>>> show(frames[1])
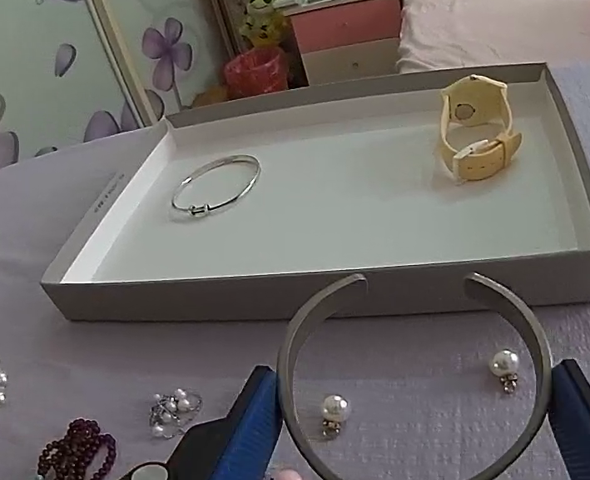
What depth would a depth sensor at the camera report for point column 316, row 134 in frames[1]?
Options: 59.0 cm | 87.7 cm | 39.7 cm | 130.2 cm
39.7 cm
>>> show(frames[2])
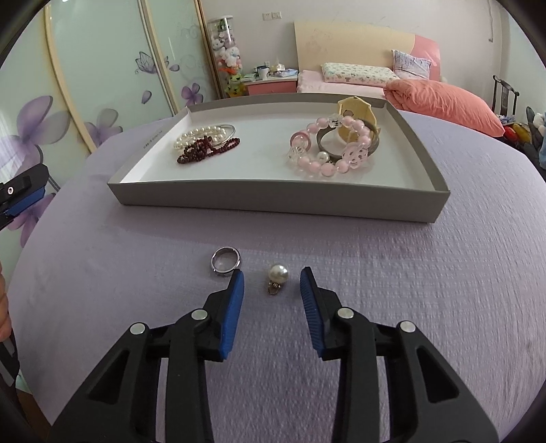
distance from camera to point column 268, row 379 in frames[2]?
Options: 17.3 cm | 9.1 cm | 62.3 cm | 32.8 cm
9.1 cm
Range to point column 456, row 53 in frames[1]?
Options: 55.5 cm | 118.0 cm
118.0 cm
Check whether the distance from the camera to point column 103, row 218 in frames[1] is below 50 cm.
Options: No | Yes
Yes
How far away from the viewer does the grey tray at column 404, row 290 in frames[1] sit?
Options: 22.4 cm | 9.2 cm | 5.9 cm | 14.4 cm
22.4 cm
